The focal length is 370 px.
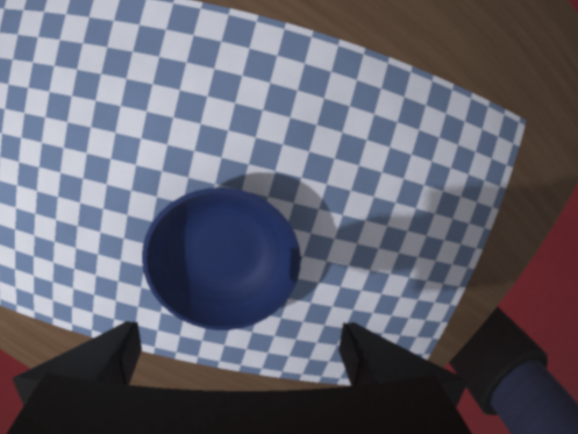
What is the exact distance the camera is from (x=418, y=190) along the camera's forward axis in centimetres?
24.4

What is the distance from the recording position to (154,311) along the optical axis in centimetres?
24.7

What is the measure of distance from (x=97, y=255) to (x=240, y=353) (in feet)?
0.42

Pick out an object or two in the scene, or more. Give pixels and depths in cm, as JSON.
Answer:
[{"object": "bowl", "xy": [221, 258], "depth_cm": 23.6}]

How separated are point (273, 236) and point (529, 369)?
0.957ft

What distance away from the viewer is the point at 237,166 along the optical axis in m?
0.22

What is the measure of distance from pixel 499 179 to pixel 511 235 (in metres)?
0.05

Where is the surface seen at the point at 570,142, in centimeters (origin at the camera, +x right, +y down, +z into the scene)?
(24.6, -5.9, 25.4)

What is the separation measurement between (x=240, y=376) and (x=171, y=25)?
10.16 inches

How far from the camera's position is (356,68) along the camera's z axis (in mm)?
212

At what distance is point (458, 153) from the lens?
24.0 cm

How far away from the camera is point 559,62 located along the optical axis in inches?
9.04

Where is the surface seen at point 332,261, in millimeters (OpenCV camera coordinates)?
(30, 30, 252)

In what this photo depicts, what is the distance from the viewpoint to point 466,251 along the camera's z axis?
0.27 m

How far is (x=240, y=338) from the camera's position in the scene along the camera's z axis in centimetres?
26.4
